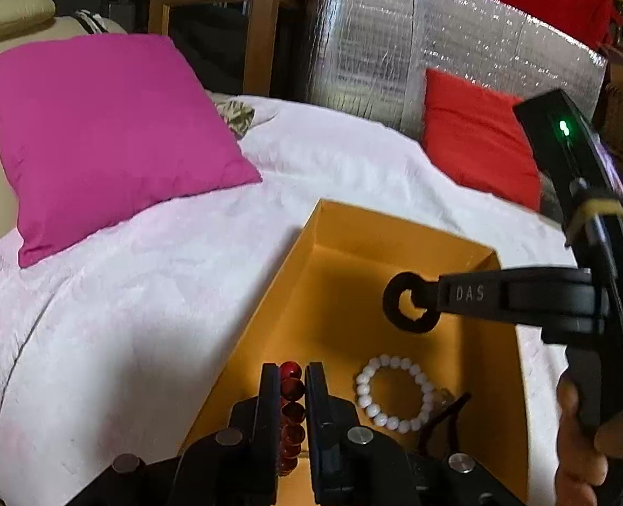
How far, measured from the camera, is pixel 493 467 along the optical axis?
6.64 inches

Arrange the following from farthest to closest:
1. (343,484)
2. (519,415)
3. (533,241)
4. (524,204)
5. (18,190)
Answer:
(524,204)
(533,241)
(18,190)
(519,415)
(343,484)

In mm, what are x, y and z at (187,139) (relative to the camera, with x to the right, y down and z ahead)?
(-179, -172, 447)

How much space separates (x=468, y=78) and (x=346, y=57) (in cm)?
39.9

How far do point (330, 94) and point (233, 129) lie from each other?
1.916 ft

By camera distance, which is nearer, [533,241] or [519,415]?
[519,415]

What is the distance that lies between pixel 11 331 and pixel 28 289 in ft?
0.20

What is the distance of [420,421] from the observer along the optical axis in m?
0.21

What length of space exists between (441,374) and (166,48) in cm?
65.3

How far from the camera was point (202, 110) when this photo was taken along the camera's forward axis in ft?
1.60

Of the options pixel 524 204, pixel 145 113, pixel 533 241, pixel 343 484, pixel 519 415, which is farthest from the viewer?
pixel 524 204

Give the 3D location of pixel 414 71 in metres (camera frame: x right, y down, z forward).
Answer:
(0.340, -0.592, 0.925)

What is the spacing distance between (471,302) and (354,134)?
2.010 ft

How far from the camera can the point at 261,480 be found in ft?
0.20

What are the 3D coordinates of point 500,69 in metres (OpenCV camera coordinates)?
(0.616, -0.606, 0.825)

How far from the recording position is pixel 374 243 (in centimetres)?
35.8

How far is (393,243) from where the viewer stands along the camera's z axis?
0.35m

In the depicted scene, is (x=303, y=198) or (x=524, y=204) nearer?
(x=303, y=198)

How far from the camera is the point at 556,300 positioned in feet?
0.28

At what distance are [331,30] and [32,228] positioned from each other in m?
1.01

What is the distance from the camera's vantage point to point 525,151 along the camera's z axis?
2.674ft

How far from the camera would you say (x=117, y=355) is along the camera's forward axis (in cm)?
23.1

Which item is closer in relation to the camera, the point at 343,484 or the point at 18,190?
the point at 343,484
